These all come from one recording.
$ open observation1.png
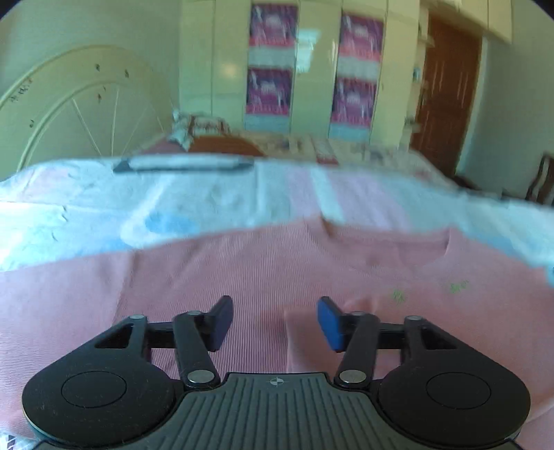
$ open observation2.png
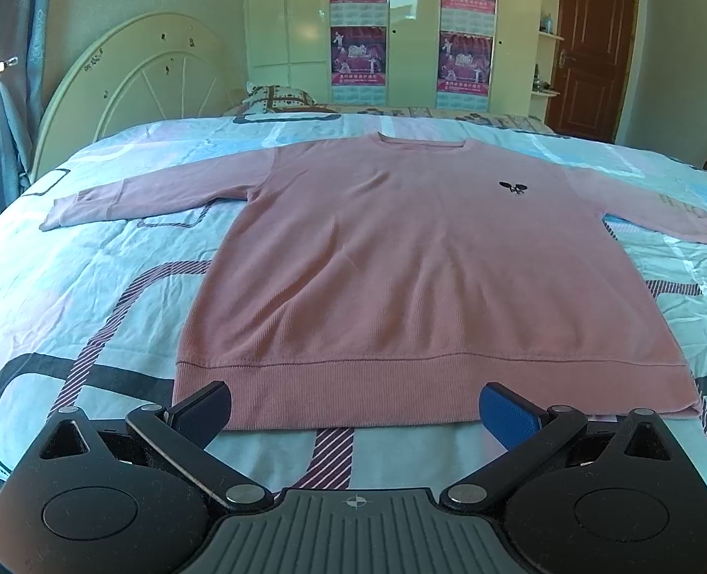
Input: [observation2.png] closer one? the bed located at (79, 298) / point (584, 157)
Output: the bed located at (79, 298)
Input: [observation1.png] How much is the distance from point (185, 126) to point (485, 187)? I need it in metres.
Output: approx. 3.22 m
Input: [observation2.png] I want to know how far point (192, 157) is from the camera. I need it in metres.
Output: approx. 0.62 m
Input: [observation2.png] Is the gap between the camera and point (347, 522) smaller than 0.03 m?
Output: no
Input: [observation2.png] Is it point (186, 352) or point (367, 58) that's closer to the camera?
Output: point (186, 352)
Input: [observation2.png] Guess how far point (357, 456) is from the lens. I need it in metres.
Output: approx. 0.22 m
